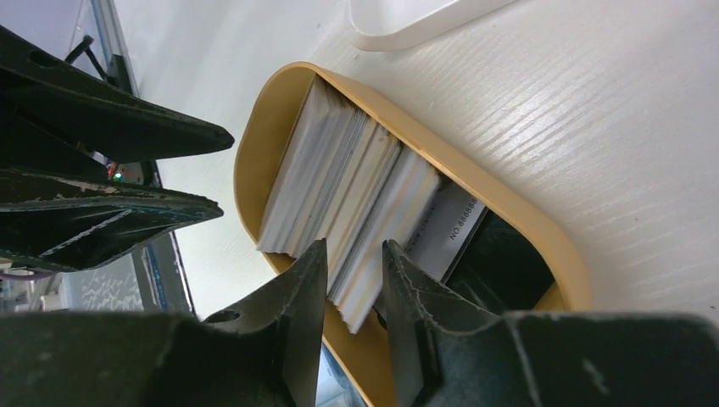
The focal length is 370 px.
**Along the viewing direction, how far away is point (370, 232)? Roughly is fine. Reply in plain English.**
Point (370, 232) appears at a camera distance of 17 cm.

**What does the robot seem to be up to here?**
It seems to be reaching into a container to pick up or place one of the thin, flat items standing in a row.

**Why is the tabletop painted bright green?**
The tabletop isn't bright green; it is a pale, whitish-grey surface.

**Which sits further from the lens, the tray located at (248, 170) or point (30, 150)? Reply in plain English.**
Comparing the tray located at (248, 170) and point (30, 150), the more distant object is the tray located at (248, 170).

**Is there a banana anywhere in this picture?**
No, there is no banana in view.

